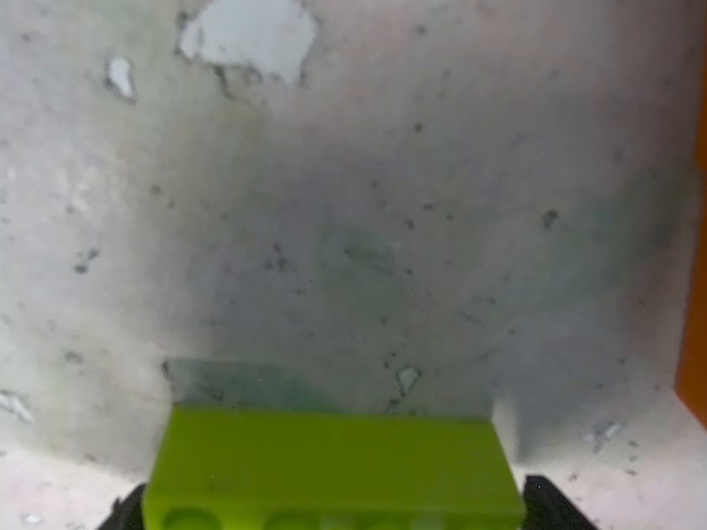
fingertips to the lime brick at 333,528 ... 0.018 metres
